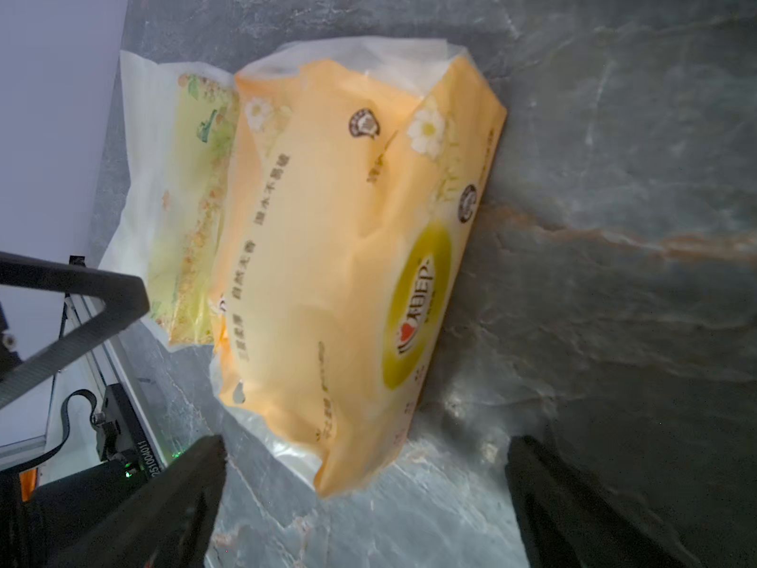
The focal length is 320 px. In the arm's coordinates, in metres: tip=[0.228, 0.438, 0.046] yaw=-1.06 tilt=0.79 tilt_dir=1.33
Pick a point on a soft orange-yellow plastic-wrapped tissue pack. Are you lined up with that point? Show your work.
Soft orange-yellow plastic-wrapped tissue pack: at (349, 270)
Going straight down, the gripper lands at: (371, 453)
Error right in the image ~ 0.009 m (measured parallel to the ground, though from here the point appears left of the landing spot)
Error up in the image ~ 0.051 m
Image right, in the arm's axes = (cos(yaw), sin(yaw)) = (cos(-1.06), sin(-1.06)) = (0.489, -0.872)
Image up, in the arm's axes = (-sin(yaw), cos(yaw)) = (0.872, 0.489)
Move = error right * image right + error up * image up = 0.009 * (0.489, -0.872) + 0.051 * (0.872, 0.489) = (0.049, 0.017) m
Goal = tip + move = (0.228, 0.438) + (0.049, 0.017) = (0.277, 0.455) m
Distance to move = sqrt(0.049**2 + 0.017**2) = 0.052 m
Lined up (within 0.02 m)? 0.052 >= 0.02, so no
